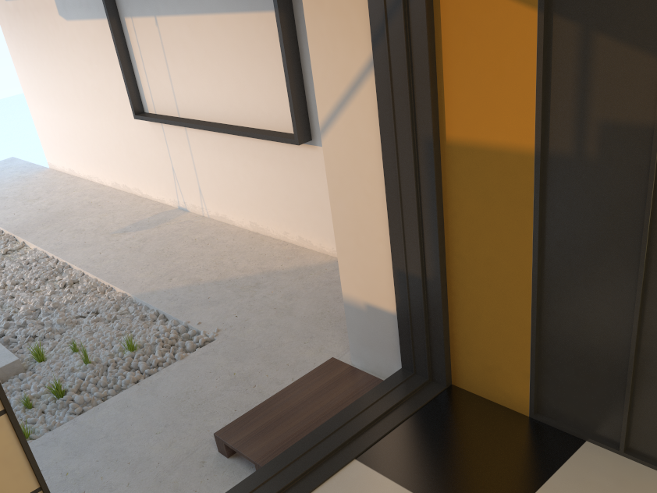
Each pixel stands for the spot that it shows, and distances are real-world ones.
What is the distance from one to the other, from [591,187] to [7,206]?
5.82 m

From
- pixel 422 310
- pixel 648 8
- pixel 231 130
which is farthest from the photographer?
pixel 231 130

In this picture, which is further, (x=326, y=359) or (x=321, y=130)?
(x=326, y=359)

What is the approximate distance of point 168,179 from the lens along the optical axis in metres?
5.70

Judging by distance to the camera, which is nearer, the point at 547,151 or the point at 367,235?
the point at 547,151

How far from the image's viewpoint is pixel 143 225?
550 centimetres

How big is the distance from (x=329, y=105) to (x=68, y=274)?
2.96m

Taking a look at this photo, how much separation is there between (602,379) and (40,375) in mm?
2823

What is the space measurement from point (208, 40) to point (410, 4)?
8.37 feet

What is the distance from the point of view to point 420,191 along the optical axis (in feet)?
8.32

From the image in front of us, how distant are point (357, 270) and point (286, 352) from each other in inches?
28.5

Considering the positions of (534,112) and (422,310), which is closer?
(534,112)

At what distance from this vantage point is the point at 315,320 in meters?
3.75

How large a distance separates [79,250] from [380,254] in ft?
10.3

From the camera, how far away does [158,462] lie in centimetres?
282

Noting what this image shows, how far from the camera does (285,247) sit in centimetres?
472

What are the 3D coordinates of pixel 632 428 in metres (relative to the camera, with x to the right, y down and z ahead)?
(1.03, 0.61, 2.30)

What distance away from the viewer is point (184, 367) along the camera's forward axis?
11.4 ft

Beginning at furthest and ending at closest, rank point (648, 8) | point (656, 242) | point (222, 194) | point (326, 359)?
point (222, 194) > point (326, 359) > point (656, 242) > point (648, 8)

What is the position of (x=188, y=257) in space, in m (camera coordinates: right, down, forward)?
(-0.97, 0.08, 4.79)

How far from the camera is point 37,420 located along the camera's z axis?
3.25m

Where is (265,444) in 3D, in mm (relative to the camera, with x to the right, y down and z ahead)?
(-251, 790, 2686)

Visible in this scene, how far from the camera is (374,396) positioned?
282 cm
